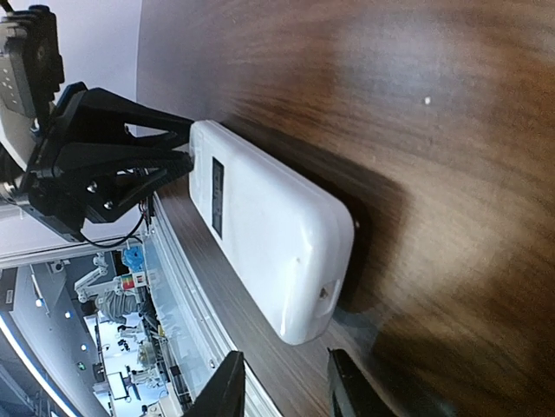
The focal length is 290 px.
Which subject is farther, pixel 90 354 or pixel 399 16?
pixel 90 354

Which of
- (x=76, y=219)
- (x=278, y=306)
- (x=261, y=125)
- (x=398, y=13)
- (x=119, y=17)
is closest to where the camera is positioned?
(x=398, y=13)

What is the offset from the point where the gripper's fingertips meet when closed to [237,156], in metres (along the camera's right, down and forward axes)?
(-0.019, -0.073, 0.018)

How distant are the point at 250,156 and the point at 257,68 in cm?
4.8

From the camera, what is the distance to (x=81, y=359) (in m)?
3.542

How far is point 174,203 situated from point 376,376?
0.283 metres

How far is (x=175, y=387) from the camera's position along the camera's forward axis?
681mm

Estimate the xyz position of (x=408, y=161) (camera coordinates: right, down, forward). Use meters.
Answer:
(0.032, -0.012, 0.070)

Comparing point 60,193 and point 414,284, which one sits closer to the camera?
point 414,284

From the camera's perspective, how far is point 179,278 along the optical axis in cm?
36.0

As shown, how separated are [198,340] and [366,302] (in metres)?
0.294

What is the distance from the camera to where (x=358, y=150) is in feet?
0.275

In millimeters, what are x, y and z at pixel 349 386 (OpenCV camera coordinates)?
(18, 48, 67)

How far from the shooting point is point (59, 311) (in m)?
3.535

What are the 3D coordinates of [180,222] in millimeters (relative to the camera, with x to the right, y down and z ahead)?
(-107, 17, 300)

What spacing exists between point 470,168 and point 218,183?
0.336ft

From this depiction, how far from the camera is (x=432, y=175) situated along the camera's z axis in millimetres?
64

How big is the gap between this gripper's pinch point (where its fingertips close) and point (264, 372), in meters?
0.097

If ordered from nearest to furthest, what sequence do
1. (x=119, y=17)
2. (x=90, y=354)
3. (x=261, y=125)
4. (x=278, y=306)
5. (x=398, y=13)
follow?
(x=398, y=13), (x=278, y=306), (x=261, y=125), (x=119, y=17), (x=90, y=354)

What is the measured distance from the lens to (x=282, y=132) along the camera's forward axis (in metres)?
0.116

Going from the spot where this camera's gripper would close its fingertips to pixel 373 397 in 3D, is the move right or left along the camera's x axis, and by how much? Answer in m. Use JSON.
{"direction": "right", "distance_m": 0.021}

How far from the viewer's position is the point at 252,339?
0.587ft

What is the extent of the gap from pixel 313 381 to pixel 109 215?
159 millimetres

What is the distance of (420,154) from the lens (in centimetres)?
6.6

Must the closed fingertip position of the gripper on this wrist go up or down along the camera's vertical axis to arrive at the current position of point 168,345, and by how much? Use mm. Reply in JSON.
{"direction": "down", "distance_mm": 340}

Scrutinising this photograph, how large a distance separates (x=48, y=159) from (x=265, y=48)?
13.3 cm

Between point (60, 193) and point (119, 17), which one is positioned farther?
point (119, 17)
